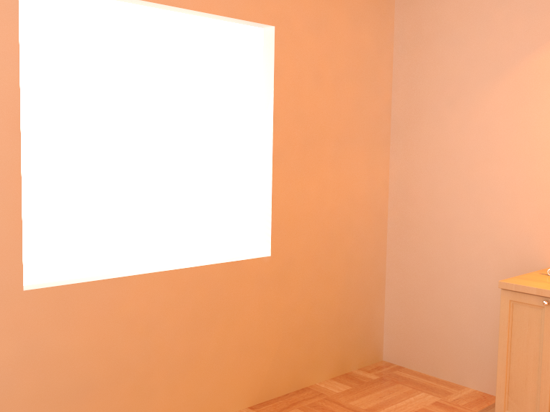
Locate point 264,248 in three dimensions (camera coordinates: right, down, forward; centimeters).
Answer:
(-6, 26, 389)

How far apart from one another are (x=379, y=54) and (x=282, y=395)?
236cm

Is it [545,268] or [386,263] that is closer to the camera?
[545,268]

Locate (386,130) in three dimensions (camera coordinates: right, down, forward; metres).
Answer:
(0.79, -0.53, 4.52)

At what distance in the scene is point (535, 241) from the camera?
381cm

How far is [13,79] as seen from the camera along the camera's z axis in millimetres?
2744

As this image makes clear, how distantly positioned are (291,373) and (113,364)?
4.22 feet

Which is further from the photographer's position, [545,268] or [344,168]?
[344,168]

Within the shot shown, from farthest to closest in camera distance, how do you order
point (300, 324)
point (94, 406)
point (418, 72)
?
point (418, 72), point (300, 324), point (94, 406)

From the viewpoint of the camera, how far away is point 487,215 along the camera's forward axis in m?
4.03

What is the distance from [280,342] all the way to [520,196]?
1.72 metres

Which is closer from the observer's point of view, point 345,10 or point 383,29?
point 345,10

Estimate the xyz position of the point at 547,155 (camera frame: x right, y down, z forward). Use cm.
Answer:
(160, -30, 373)

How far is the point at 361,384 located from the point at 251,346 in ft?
2.95

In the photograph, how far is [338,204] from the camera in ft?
13.9

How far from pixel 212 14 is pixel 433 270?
88.1 inches

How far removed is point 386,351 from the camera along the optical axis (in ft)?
15.3

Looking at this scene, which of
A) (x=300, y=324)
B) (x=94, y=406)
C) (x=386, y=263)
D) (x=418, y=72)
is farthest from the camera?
(x=386, y=263)

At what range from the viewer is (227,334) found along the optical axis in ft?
12.0

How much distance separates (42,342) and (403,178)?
2643 mm

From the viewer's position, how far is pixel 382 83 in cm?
445

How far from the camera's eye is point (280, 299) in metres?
3.94

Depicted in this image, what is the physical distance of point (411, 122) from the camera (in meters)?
4.42
